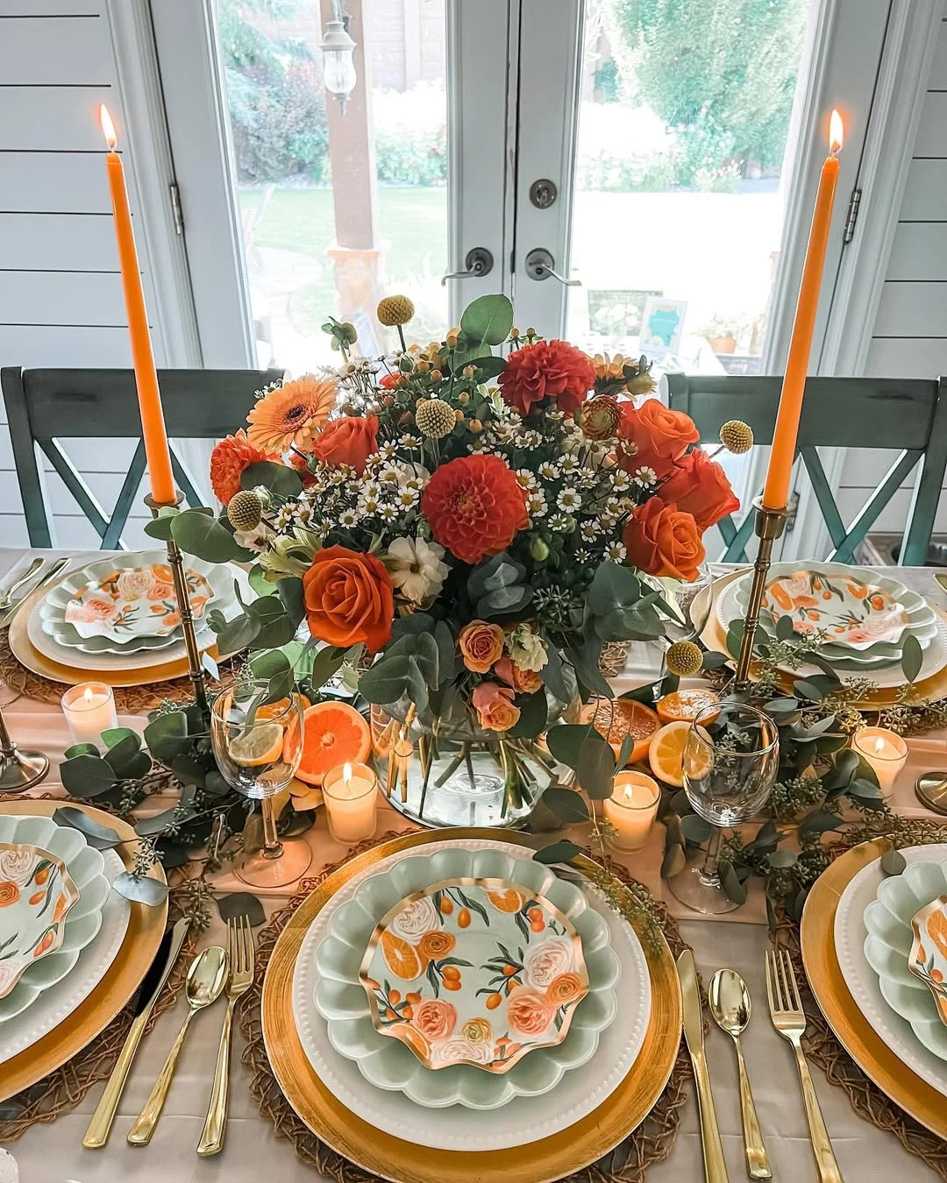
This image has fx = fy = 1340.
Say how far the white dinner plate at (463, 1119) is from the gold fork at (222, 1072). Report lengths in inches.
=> roughly 7 in
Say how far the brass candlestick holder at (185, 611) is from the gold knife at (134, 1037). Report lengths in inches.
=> roughly 14 in
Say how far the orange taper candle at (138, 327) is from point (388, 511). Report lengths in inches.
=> roughly 11 in
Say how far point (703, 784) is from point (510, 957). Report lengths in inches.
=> roughly 8 in
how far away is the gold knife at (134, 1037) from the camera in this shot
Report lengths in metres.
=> roughly 1.02 m
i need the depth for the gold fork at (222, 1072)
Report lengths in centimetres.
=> roughly 99 cm
